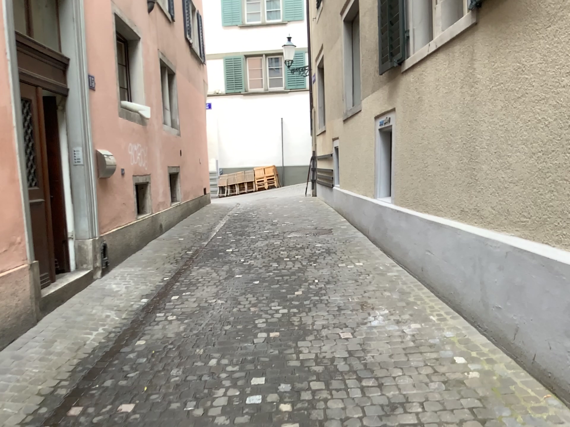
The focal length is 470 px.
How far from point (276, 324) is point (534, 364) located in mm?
1896

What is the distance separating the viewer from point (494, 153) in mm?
3283

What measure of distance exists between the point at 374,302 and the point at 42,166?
3.35 metres

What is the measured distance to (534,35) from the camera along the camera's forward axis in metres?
2.78

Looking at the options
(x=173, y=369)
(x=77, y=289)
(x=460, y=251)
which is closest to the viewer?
(x=173, y=369)

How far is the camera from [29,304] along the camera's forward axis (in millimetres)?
3840

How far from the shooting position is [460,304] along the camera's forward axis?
12.5ft

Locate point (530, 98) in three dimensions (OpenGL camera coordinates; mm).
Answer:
(1504, 699, -2842)

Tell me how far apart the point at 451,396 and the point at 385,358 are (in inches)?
22.9

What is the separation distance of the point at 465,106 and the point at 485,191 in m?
0.74

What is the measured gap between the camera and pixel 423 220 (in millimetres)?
4730

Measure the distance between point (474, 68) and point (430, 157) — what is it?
3.75 feet

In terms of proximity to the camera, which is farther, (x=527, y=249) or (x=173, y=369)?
(x=173, y=369)

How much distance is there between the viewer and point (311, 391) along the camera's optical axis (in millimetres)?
2816

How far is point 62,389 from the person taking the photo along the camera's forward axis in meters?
3.00

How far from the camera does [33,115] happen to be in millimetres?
4266

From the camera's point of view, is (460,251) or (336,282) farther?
(336,282)

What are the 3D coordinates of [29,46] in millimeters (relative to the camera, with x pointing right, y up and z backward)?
(-2245, 1494, -4215)

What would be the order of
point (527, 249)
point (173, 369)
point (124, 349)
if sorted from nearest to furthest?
point (527, 249) < point (173, 369) < point (124, 349)

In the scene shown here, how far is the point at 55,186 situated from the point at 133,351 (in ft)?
7.05

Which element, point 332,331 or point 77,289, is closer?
point 332,331

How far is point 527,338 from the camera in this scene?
113 inches

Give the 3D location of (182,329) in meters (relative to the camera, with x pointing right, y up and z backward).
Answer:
(-0.82, -0.96, -3.94)
